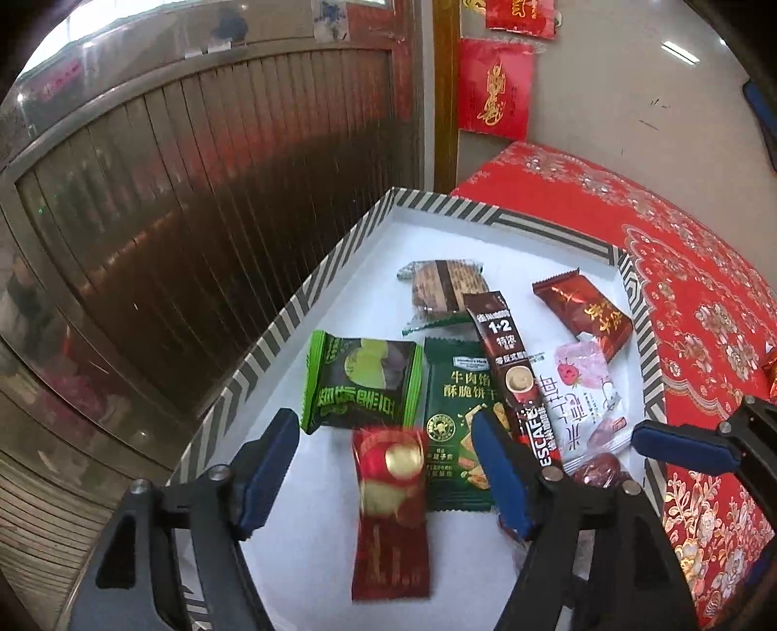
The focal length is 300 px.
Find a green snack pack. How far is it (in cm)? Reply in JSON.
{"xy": [362, 386], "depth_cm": 13.4}
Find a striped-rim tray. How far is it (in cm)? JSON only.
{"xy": [272, 335], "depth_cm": 15.3}
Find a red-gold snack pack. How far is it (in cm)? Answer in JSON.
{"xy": [391, 510], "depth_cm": 10.6}
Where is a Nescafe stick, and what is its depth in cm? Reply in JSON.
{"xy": [510, 374], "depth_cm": 14.1}
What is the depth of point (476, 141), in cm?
61.0
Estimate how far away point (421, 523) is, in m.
0.106
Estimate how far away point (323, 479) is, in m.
0.133
